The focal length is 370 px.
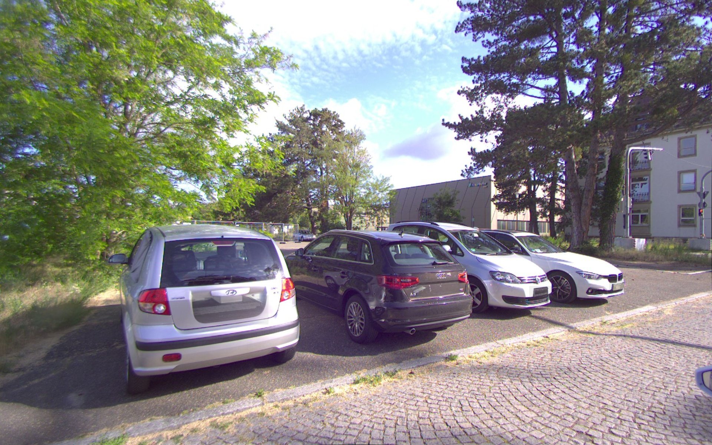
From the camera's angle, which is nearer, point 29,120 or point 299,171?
point 29,120

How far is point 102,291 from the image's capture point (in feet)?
23.9

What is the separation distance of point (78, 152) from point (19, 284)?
3.14 meters

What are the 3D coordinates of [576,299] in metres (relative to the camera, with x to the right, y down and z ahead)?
(4.73, 1.54, 7.91)

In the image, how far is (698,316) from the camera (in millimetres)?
6488

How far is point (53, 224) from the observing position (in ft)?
22.5

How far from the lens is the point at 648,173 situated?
40.7 m

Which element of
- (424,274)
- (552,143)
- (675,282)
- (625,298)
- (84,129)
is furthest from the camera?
(552,143)

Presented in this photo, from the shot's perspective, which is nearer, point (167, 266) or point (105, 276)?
point (167, 266)

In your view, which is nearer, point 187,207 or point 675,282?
point 187,207

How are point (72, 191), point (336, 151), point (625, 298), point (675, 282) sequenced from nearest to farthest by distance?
point (72, 191), point (625, 298), point (675, 282), point (336, 151)

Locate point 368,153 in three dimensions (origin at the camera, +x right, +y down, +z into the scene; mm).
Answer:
(1180, -8877, 46918)

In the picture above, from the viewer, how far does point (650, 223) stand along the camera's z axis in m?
40.6

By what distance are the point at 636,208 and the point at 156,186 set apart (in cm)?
5334

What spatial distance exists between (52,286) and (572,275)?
974cm

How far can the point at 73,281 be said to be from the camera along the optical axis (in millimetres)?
6216

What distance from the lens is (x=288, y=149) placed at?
49941mm

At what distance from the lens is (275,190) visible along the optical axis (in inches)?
1891

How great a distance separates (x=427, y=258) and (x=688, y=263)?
16475 mm

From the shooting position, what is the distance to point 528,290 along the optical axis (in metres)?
6.42

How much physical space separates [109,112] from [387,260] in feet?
22.5

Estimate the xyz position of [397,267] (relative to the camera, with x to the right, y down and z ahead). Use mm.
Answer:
(470, 490, 4411)

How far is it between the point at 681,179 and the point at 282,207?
147 feet
